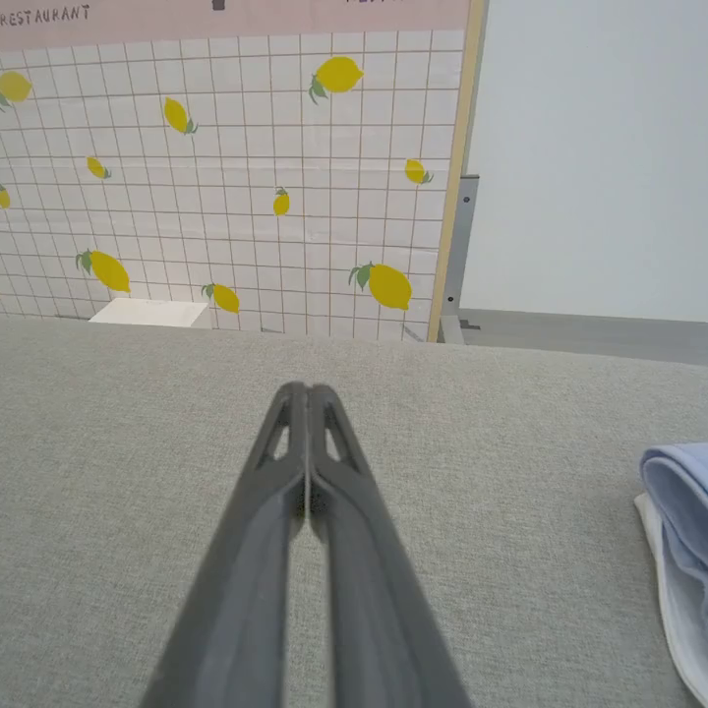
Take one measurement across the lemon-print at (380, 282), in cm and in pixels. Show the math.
True size ~ 12.3 cm
Opposite edges: (352, 268), (409, 297)
Size in the image = sqrt((409 - 352)**2 + (297 - 268)**2) = 64 px
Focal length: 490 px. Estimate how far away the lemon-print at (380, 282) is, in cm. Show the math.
Depth = focal length * true size / size in the image = 490 * 12.3 / 64 = 94.2 cm
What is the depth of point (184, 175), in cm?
90.6
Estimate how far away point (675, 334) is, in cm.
103.2
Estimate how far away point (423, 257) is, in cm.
89.1
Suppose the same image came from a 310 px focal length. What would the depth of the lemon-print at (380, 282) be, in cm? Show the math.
Depth = focal length * true size / size in the image = 310 * 12.3 / 64 = 59.6 cm
